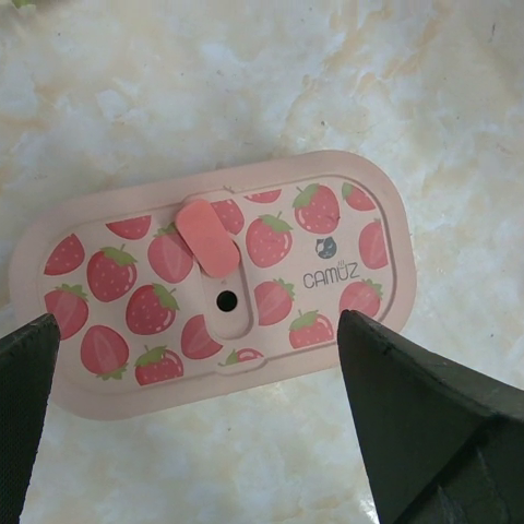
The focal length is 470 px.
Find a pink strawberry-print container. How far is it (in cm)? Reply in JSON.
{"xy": [178, 337], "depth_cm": 21.5}
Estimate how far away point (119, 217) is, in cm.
21.0
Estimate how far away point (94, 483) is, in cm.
26.3
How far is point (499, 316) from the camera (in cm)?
28.8
